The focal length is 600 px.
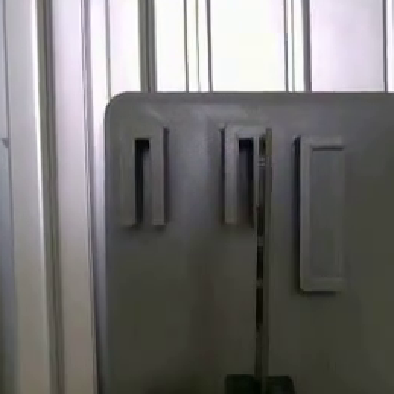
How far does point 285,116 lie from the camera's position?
230mm

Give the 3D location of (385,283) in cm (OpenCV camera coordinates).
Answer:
(7.4, 3.4, 23.0)

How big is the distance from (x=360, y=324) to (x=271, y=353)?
0.119 ft

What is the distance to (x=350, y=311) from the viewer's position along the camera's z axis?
0.231m

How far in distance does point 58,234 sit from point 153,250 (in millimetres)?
39

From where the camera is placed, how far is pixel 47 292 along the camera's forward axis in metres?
0.238

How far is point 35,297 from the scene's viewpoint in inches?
9.39

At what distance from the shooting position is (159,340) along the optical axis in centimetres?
23.1

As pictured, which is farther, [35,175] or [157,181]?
[35,175]

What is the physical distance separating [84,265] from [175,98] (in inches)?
2.95

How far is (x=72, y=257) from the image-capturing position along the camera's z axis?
238mm

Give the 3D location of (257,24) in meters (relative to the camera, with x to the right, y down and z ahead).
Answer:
(0.024, -0.068, 0.237)

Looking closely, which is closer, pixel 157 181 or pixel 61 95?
pixel 157 181

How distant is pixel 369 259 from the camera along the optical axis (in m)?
0.230

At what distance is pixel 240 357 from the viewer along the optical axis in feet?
0.757

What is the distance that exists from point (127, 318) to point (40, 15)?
12.3cm

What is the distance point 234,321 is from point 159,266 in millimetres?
36

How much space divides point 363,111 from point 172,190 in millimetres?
79

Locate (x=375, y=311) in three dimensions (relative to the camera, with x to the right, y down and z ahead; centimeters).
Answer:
(7.0, 4.5, 23.1)

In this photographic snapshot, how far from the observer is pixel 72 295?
0.783ft
